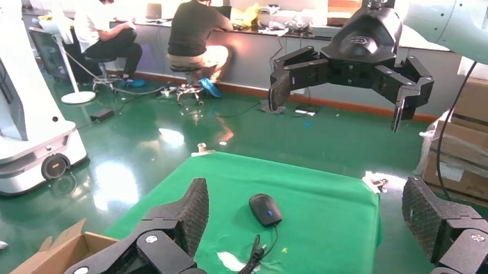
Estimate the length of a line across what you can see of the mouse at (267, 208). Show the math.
True size ≈ 6.2 cm
Edge pixels: (254, 215), (276, 204)
Apparent size = √((276 - 254)² + (215 - 204)²) = 25 px
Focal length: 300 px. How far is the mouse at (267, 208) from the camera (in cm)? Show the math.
Depth = focal length · true size / apparent size = 300 · 6.2 / 25 = 74.4 cm
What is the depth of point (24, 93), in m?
1.600
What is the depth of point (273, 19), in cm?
307.5
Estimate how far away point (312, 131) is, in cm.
267.5
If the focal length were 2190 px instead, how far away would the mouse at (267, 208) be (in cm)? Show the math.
Depth = focal length · true size / apparent size = 2190 · 6.2 / 25 = 543.1 cm
